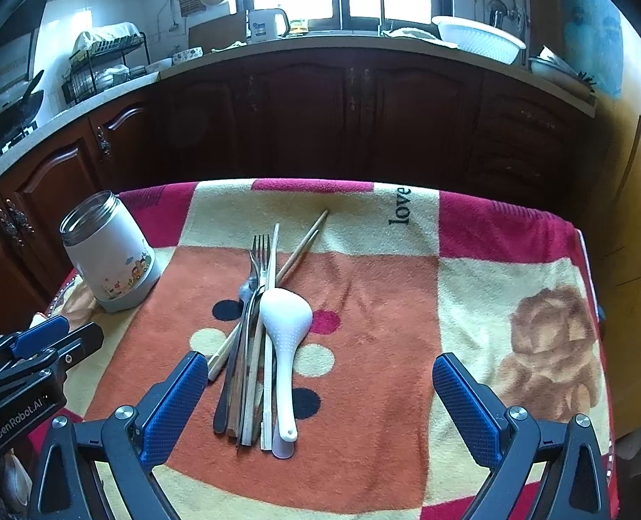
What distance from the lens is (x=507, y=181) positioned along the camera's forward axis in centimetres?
81.4

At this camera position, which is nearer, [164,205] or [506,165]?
[164,205]

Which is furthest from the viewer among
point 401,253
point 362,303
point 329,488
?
point 401,253

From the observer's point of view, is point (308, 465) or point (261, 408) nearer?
point (308, 465)

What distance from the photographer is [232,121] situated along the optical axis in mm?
922

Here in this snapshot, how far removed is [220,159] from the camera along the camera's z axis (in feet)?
3.462

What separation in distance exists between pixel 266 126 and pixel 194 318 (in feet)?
2.877

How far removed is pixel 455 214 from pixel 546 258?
5.70 inches

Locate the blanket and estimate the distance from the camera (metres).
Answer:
(510, 284), 0.262 metres

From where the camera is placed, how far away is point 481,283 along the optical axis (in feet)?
0.881

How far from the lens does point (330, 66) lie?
2.355 feet

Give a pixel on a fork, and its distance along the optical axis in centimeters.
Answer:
(261,253), 29.3 centimeters

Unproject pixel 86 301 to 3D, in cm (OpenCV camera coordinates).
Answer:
(-34.3, 5.3, 28.1)

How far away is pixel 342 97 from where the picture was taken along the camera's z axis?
31.27 inches

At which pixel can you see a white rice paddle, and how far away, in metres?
(285, 327), 0.229 metres

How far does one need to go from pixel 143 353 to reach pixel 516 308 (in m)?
0.416

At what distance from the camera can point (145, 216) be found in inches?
14.36

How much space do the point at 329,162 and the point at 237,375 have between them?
36.13 inches

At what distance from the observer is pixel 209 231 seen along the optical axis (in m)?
0.342

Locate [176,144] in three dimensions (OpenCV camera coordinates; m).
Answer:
(-0.643, -0.534, 1.015)
